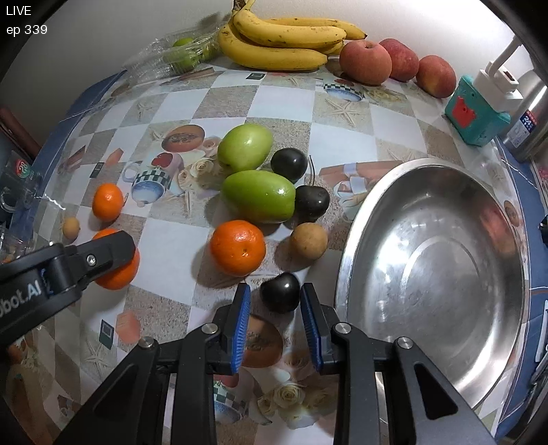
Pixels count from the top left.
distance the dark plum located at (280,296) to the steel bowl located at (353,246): 52mm
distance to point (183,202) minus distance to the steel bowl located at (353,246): 53mm
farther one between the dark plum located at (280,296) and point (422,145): point (422,145)
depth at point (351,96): 201mm
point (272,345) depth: 133mm
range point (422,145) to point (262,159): 183mm
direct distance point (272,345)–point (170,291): 88mm
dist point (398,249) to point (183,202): 185mm
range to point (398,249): 147mm
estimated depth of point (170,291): 147mm
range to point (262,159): 156mm
